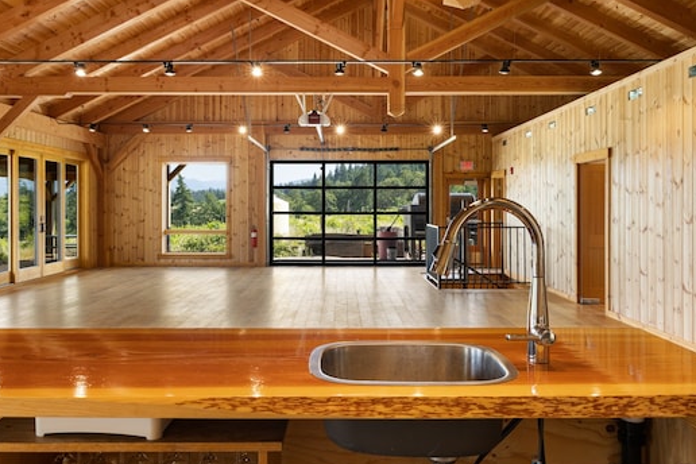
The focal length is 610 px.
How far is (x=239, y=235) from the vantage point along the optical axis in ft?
43.6

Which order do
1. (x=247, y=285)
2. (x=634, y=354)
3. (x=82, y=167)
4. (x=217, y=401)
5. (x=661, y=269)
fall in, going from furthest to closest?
(x=82, y=167)
(x=247, y=285)
(x=661, y=269)
(x=634, y=354)
(x=217, y=401)

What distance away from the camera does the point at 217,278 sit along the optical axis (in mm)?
10936

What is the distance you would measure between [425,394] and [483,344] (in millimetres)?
592

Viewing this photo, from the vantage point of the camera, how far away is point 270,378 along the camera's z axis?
1527 mm

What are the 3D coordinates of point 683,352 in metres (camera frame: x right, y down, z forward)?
(0.99, 0.36, 1.85)

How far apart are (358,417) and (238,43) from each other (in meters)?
11.2

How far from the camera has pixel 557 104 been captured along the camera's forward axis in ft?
43.4

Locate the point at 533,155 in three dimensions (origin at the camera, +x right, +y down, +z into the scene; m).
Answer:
(3.21, -1.32, 10.74)

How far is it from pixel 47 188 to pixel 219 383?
11.2 meters

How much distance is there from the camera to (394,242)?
1364 cm

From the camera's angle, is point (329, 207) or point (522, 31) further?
point (329, 207)

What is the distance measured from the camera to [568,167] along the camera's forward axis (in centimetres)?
906

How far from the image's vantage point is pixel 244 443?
5.21 ft

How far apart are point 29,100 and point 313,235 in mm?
6585

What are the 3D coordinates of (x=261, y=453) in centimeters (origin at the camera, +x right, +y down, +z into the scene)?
(-23, 59, 161)

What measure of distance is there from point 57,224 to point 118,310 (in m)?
5.24

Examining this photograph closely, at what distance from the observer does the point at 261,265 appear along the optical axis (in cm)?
1326

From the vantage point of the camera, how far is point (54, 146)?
1122 centimetres

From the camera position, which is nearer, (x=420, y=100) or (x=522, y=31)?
(x=522, y=31)

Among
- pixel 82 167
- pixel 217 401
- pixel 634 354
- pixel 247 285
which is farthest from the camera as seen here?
pixel 82 167

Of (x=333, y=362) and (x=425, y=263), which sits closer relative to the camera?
(x=333, y=362)

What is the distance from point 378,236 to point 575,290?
5519 mm
